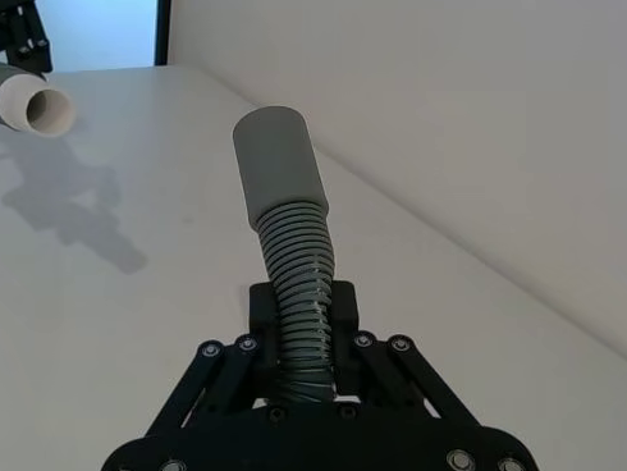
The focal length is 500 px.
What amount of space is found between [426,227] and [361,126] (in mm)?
170

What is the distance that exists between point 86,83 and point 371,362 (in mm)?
674

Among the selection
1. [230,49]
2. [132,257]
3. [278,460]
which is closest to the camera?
[278,460]

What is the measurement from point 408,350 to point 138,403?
239mm

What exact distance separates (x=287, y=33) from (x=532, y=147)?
390mm

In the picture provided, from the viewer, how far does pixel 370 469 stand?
0.103 m

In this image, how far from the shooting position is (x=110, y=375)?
0.333 meters

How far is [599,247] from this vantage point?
1.572 ft

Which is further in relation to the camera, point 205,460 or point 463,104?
point 463,104

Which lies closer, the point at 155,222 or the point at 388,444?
the point at 388,444

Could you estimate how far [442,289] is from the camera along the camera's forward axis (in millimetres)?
490

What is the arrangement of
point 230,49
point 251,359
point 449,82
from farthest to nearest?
1. point 230,49
2. point 449,82
3. point 251,359

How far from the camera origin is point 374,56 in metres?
0.609

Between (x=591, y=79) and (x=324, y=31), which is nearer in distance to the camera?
(x=591, y=79)

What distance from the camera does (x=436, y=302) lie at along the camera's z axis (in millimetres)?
472

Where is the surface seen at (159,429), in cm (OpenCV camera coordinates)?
(-3.8, 4.8, 12.1)

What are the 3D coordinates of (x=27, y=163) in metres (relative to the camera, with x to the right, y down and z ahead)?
(-0.298, -0.075, 0.504)

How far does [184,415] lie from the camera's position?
0.127 meters

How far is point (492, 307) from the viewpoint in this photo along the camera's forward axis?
483 mm

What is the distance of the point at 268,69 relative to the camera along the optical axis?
77.7 cm

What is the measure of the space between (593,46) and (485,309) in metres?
0.245

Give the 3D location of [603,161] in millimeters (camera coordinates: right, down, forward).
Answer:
(255, -65, 456)

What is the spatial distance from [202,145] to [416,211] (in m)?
0.274
